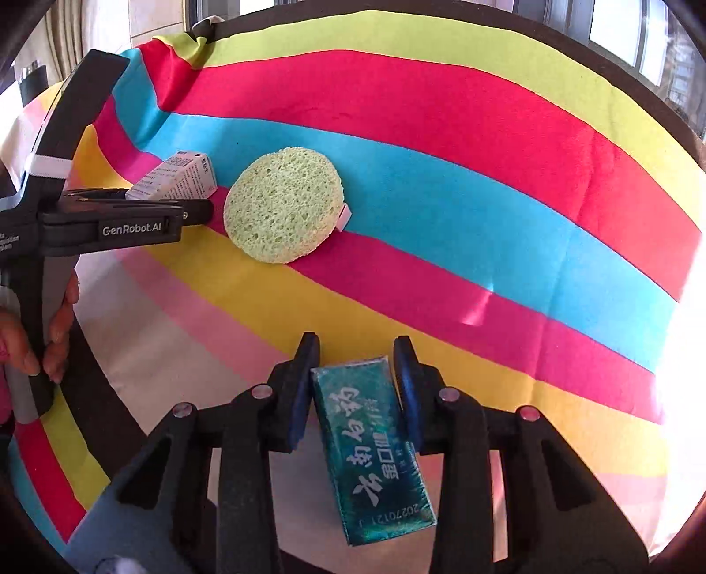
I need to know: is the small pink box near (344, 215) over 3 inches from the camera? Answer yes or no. Yes.
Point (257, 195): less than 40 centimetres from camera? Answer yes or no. Yes.
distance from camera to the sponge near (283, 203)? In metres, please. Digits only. 0.173
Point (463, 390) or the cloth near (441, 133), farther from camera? cloth near (441, 133)
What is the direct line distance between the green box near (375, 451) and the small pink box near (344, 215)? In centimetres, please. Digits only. 14.3
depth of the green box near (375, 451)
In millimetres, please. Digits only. 78
